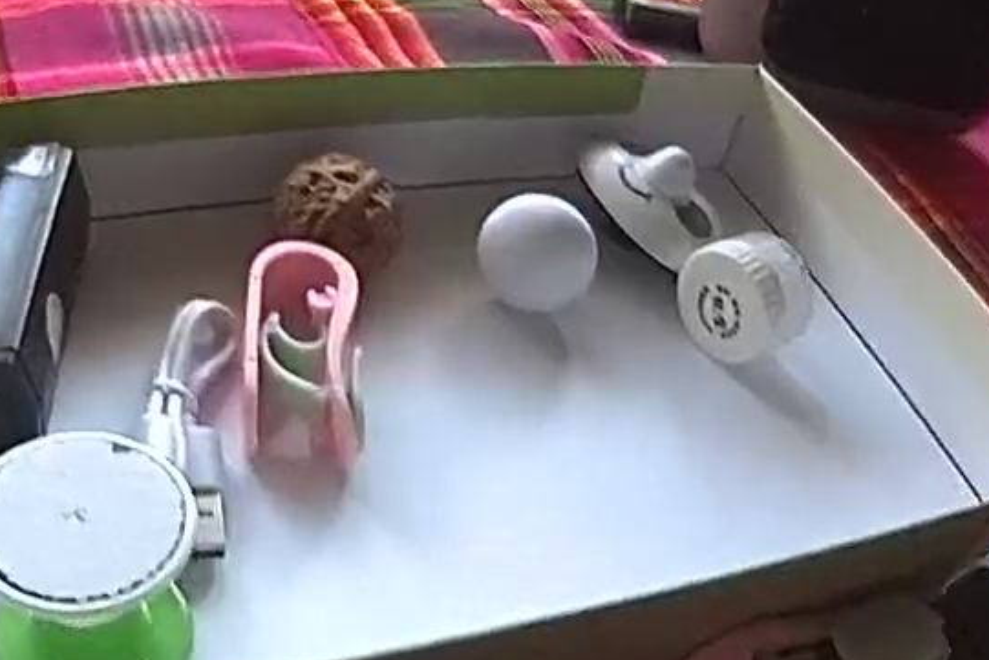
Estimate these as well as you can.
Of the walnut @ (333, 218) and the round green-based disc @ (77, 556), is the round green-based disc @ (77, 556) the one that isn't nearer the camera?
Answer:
No.
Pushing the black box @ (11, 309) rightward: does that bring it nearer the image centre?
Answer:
Yes.
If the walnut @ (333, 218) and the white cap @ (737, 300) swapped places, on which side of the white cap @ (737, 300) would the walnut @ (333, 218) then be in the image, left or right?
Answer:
Right.
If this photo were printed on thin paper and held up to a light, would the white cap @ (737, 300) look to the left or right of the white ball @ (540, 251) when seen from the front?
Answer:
Right.
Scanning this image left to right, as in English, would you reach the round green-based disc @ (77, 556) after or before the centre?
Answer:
Before.
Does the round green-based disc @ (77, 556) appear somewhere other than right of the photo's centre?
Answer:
Yes.
